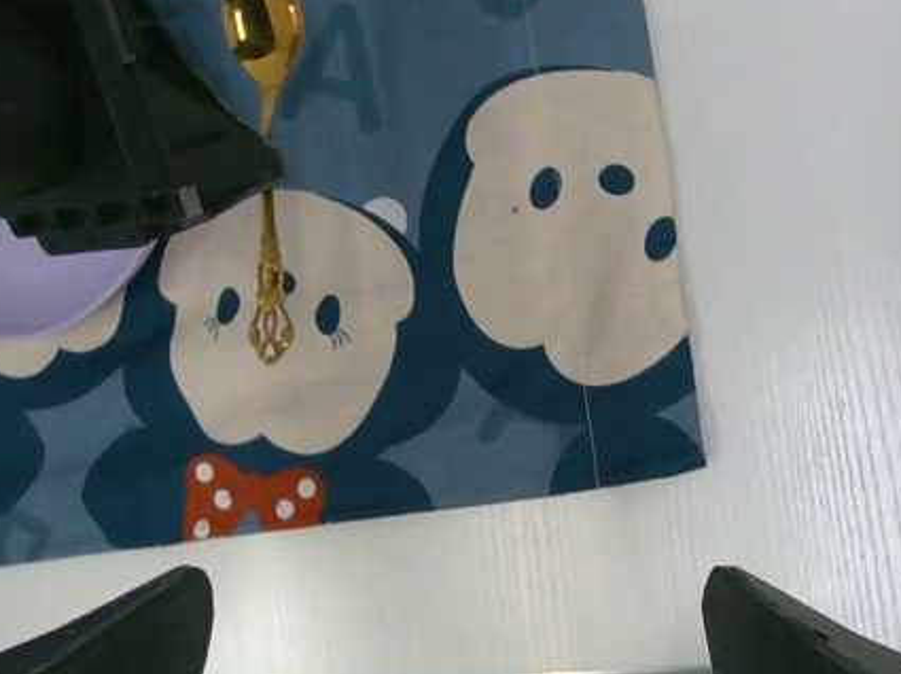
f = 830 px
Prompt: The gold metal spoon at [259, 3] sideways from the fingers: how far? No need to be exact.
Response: 3 inches left

